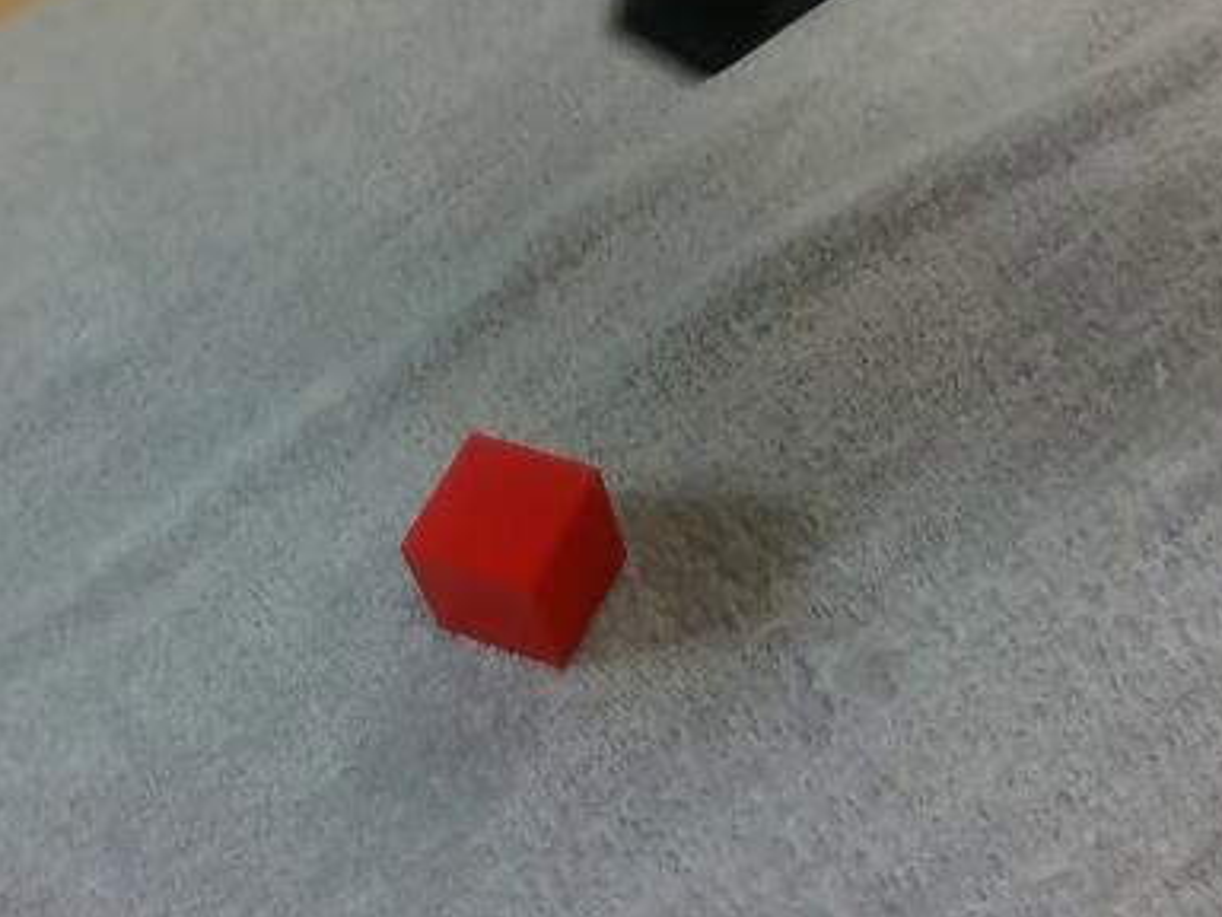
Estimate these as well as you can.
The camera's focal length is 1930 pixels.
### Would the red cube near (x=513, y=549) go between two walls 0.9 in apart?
no

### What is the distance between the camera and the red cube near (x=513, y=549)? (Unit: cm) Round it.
48 cm

